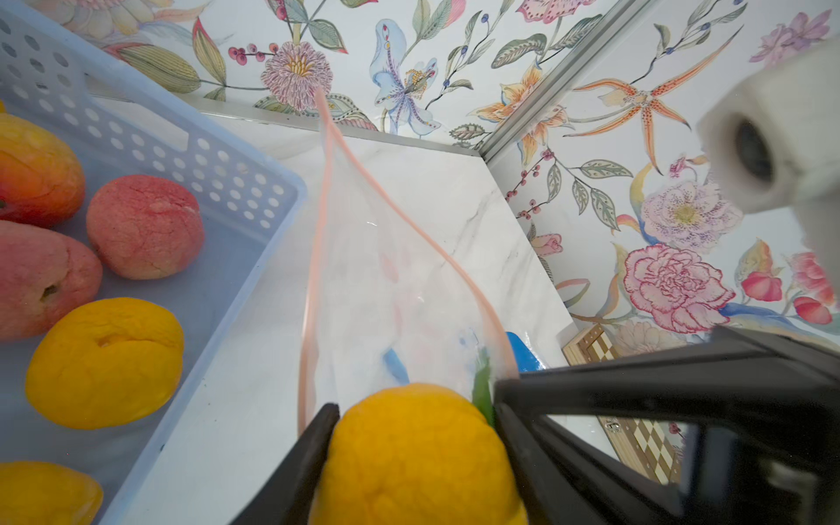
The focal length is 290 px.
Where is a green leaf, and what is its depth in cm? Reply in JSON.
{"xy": [517, 48], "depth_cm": 51.3}
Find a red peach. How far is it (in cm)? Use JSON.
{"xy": [144, 217], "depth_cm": 19.0}
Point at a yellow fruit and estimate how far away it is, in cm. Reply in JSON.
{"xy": [103, 374], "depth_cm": 14.6}
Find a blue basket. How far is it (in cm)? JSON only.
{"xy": [249, 194], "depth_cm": 24.3}
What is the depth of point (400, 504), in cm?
6.1
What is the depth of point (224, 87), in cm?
35.5
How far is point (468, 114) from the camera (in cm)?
61.3
